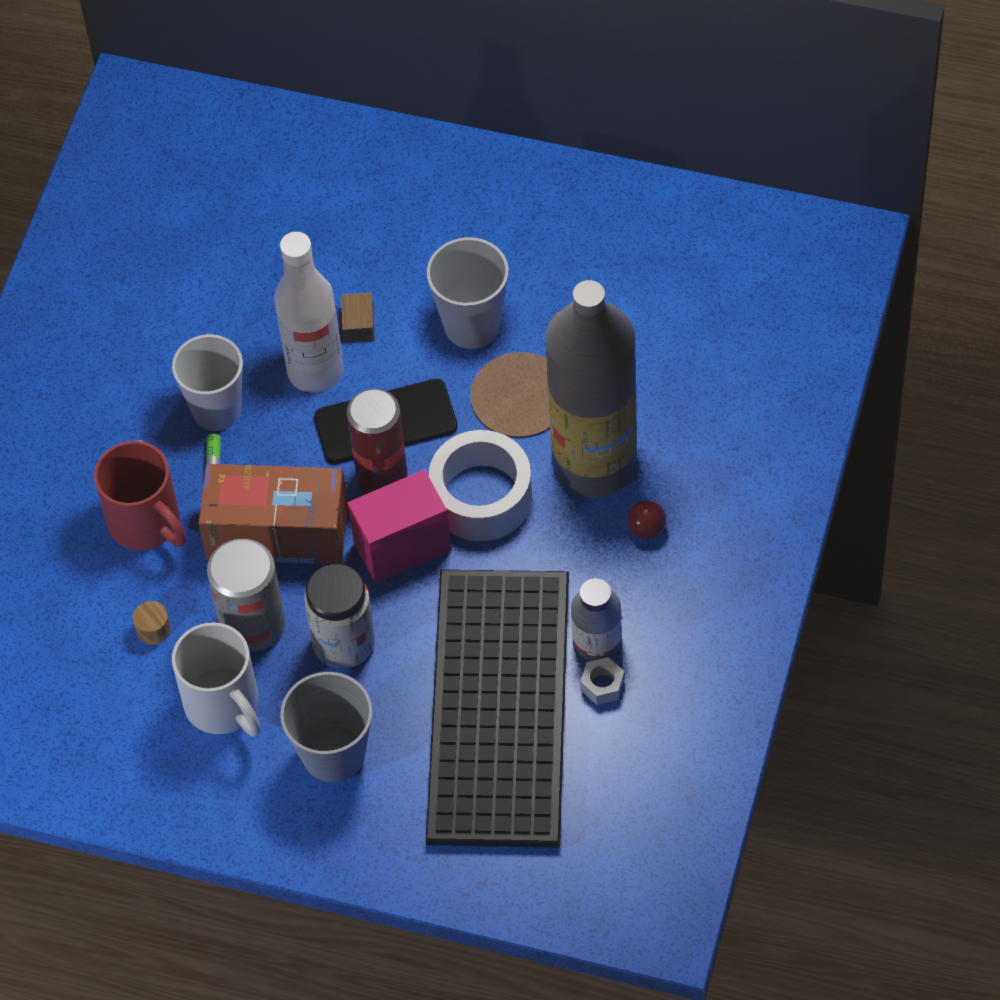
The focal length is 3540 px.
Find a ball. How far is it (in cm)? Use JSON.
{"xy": [646, 519], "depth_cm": 356.7}
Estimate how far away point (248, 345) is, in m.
3.737
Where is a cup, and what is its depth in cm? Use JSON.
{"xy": [328, 724], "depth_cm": 349.7}
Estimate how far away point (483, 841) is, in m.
3.422
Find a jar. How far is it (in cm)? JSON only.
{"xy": [339, 616], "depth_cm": 344.3}
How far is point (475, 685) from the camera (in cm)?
350.3
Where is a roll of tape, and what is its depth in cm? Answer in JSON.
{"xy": [483, 454], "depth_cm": 363.0}
